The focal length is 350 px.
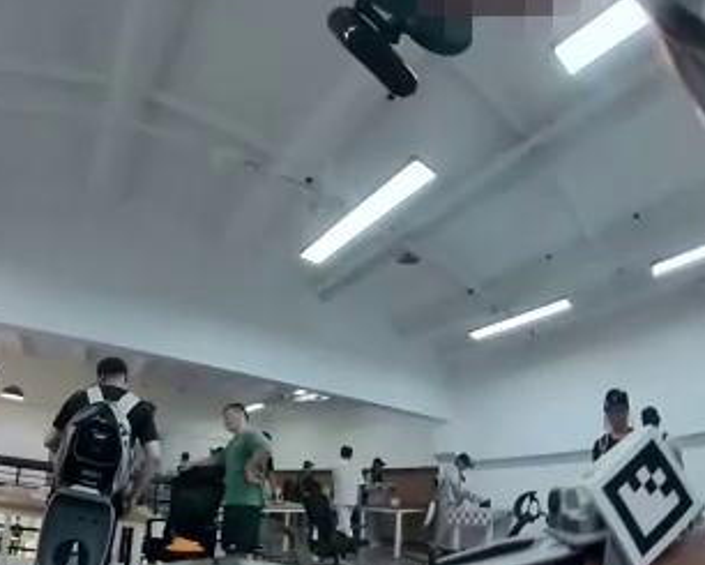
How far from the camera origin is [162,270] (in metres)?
3.231

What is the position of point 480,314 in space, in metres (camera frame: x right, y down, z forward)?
(1.733, 0.376, 5.020)

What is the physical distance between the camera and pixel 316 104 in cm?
287.9

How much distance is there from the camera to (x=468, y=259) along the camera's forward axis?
4370 mm

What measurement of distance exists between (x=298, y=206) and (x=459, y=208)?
151.6 centimetres

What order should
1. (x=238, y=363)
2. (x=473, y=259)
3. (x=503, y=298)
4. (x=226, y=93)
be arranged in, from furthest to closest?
(x=503, y=298) > (x=473, y=259) > (x=238, y=363) > (x=226, y=93)

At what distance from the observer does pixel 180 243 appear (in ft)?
11.623

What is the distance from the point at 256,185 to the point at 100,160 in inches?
57.76

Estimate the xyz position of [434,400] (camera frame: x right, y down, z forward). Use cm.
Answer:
(134.2, 174.2, 549.5)

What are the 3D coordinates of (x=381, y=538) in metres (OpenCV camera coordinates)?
(0.748, 3.843, 4.693)

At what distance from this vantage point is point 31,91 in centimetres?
197.3

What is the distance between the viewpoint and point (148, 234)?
3.315 metres

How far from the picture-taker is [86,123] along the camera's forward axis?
2.320 m

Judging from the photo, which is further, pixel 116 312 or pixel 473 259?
pixel 473 259

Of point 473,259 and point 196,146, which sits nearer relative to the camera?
point 196,146

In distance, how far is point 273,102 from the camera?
110.10 inches

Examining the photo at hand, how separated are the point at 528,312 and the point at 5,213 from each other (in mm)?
5546

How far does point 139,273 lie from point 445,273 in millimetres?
3518

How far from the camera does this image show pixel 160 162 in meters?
2.958

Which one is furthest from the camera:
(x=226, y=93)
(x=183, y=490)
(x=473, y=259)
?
(x=473, y=259)

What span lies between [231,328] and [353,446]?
305.9 cm

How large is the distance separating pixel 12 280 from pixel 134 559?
2627 millimetres

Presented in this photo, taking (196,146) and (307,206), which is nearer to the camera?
(196,146)
